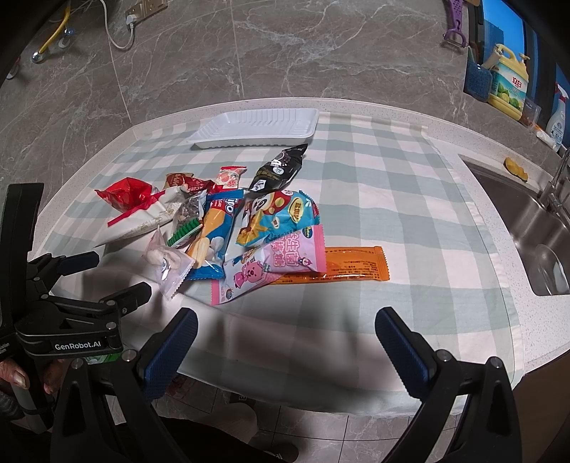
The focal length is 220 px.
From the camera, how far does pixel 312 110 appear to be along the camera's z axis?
18.39 inches

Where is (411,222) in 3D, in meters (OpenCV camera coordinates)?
(0.162, -0.029, 0.246)

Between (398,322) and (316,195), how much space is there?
0.740 feet

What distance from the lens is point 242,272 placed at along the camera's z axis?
0.641ft

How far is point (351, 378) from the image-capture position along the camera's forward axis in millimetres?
145

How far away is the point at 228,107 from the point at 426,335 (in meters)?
0.654

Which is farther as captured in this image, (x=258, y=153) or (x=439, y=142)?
(x=439, y=142)

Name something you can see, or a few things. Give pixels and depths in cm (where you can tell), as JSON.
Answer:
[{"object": "steel sink", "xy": [527, 228]}, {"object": "panda packet", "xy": [274, 216], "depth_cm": 21.0}, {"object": "pink packet", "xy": [270, 267], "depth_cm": 19.2}, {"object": "black packet", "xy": [278, 171], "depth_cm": 29.7}, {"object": "orange bar wrapper", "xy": [353, 263], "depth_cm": 20.5}]

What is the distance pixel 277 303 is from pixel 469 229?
0.293 meters

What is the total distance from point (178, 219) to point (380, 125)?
52.0 centimetres

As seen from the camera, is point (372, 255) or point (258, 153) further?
point (258, 153)

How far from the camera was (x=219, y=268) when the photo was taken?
205mm

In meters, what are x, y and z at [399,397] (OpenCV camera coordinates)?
(0.092, 0.123, 0.126)

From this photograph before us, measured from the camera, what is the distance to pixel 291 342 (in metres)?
0.170

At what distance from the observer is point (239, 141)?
1.280ft

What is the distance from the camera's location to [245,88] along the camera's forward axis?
47.0 centimetres

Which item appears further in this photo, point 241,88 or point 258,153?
point 241,88

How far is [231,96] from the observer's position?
0.491m
